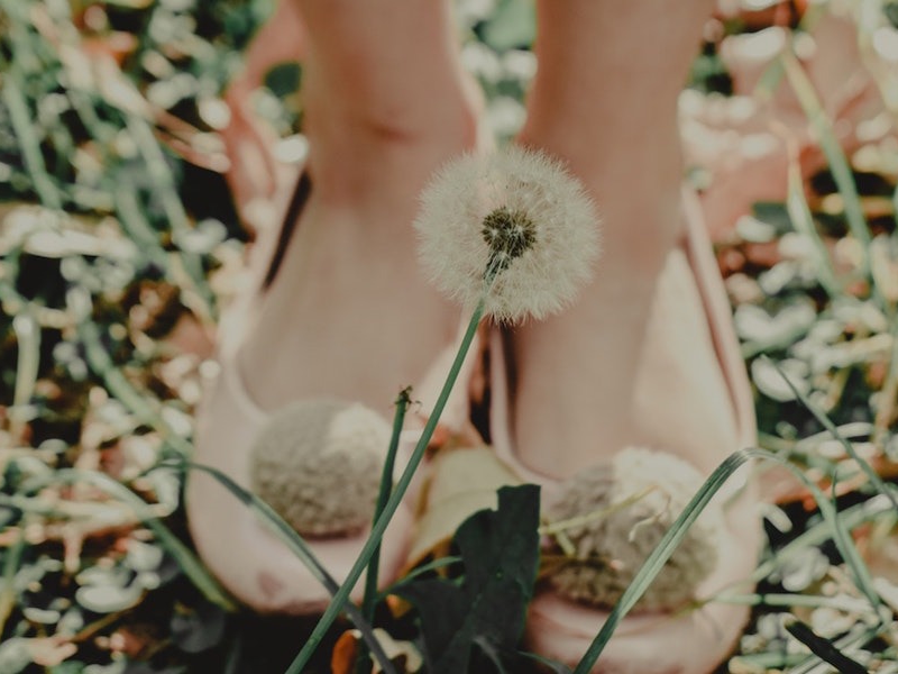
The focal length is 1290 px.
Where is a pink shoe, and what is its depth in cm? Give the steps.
Position in the image: (230, 455)
Endpoints: (285, 610), (300, 183)
Size in pixels = √((300 − 285)² + (610 − 183)²) = 427 px
True size ≈ 15.5 cm
Distance from the camera = focal length × true size / size in pixels = 1290 × 15.5 / 427 = 46.8 cm
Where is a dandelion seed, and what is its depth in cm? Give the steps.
Position in the image: (507, 231)
Endpoints: (422, 202), (592, 262)
Size in pixels = √((592 − 422)² + (262 − 202)²) = 180 px
True size ≈ 4.7 cm
Distance from the camera = focal length × true size / size in pixels = 1290 × 4.7 / 180 = 33.7 cm
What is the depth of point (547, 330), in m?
0.496
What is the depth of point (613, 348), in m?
0.489
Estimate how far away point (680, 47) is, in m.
0.458
